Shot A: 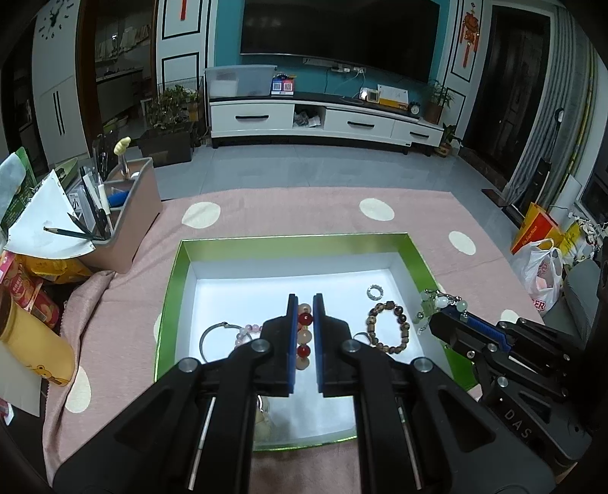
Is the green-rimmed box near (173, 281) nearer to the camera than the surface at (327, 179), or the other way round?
the green-rimmed box near (173, 281)
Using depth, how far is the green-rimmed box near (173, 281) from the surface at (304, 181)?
4.0 ft
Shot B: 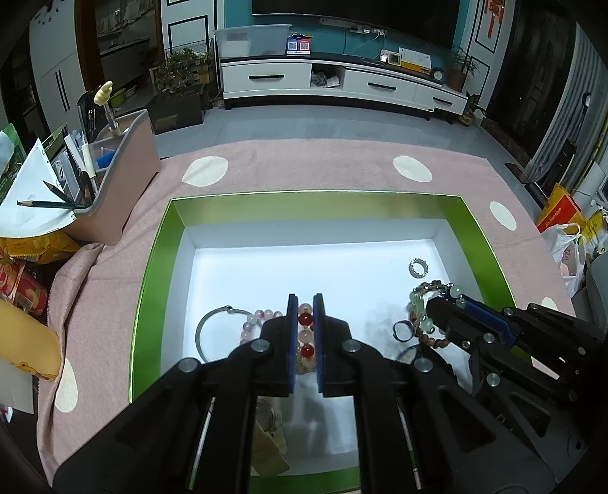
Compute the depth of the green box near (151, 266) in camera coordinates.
0.4 ft
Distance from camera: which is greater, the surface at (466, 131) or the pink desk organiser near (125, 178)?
the surface at (466, 131)
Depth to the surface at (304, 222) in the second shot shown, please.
0.7 ft
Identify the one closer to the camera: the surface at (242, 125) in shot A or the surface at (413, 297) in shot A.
the surface at (413, 297) in shot A
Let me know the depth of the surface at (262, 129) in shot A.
5.1 ft
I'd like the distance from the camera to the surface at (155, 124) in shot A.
4.4 ft
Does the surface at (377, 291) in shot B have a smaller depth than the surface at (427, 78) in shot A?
yes
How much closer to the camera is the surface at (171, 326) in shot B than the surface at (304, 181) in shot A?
4.0 ft
